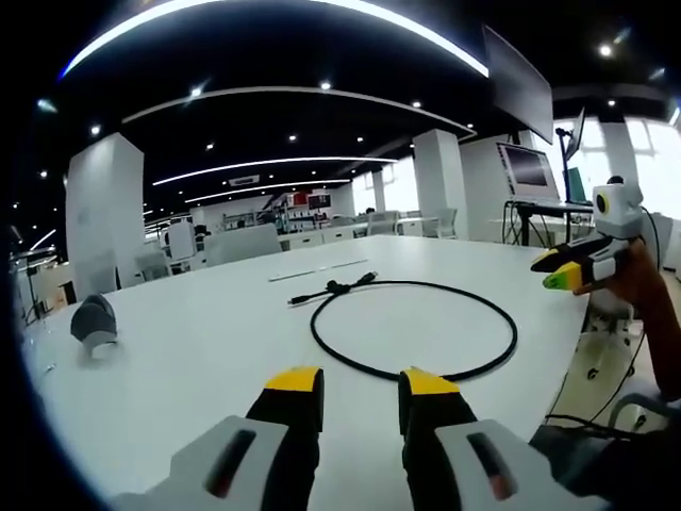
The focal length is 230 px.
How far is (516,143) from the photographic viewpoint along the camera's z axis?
26.16 inches

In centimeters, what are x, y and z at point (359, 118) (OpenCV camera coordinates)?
(5.1, -272.5, 363.6)

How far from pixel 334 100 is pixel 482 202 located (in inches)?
156.74

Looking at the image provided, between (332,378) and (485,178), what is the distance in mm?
5644

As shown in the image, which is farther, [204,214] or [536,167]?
[204,214]

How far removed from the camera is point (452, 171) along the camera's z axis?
402.6cm

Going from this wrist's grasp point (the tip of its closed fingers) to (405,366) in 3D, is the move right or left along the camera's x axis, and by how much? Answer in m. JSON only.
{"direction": "right", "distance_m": 0.048}

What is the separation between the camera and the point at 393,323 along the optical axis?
0.272 meters

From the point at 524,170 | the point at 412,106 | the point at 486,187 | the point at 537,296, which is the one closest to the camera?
the point at 537,296

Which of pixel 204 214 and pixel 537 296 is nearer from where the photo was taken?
pixel 537 296

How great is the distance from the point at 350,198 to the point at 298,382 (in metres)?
6.595

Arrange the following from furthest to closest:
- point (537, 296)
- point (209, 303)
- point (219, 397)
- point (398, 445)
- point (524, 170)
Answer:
1. point (524, 170)
2. point (209, 303)
3. point (537, 296)
4. point (219, 397)
5. point (398, 445)

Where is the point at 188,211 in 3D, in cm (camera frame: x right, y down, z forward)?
(-479.4, -147.2, 500.1)

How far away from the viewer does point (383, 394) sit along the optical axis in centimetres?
15.5

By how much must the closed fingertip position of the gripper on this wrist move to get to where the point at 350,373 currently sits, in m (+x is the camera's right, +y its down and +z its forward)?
(-0.003, 0.050, 0.063)

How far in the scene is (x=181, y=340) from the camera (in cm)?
25.1

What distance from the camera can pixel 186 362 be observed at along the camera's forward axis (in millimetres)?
198

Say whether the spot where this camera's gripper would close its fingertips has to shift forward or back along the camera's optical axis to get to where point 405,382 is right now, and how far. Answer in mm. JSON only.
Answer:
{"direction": "back", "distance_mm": 30}

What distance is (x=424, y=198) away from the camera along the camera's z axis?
14.902ft

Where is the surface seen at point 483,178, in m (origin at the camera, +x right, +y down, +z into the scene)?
(3.024, -2.008, 4.468)

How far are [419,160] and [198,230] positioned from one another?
18.050 feet

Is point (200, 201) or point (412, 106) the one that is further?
point (200, 201)

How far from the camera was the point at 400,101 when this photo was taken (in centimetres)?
297.8

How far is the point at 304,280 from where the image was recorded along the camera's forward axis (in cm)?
52.7

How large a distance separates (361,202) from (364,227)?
10.963 ft

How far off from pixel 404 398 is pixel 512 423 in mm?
94

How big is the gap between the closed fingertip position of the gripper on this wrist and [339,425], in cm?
6.4
